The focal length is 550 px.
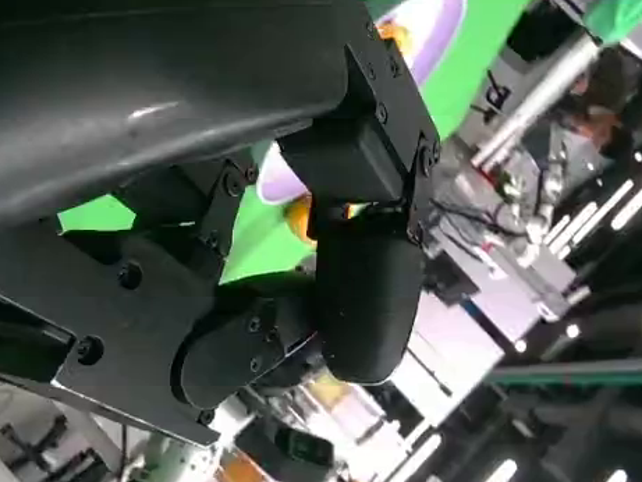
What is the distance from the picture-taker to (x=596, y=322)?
17.282 ft

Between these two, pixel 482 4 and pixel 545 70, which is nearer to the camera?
pixel 482 4

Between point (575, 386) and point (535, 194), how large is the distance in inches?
122.42

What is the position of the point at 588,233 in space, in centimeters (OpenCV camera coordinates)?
(280.2, -8.3, 557.6)

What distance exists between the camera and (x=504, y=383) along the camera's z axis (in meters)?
5.44

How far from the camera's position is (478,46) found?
2.067 feet

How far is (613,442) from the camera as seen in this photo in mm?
4049

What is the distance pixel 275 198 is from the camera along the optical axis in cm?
42.6

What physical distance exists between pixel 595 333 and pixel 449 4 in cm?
559.2

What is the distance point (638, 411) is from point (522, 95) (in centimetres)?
382.9

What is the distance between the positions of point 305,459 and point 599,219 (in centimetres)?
563.7

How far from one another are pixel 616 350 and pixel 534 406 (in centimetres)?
94.9

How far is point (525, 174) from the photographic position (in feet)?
8.81

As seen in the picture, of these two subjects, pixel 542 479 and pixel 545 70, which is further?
pixel 542 479

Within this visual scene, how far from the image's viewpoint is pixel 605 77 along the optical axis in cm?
285.9

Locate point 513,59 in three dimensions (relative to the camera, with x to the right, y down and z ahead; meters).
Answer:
(0.471, -0.448, 1.324)

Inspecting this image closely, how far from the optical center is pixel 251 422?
0.82m

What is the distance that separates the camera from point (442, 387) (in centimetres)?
417.6

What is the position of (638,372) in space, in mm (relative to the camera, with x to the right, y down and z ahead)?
(2542, 1059, 4189)

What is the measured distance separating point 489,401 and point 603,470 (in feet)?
4.89

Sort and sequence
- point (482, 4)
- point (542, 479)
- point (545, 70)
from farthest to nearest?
point (542, 479), point (545, 70), point (482, 4)

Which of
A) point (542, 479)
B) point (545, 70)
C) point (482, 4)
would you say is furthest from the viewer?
point (542, 479)
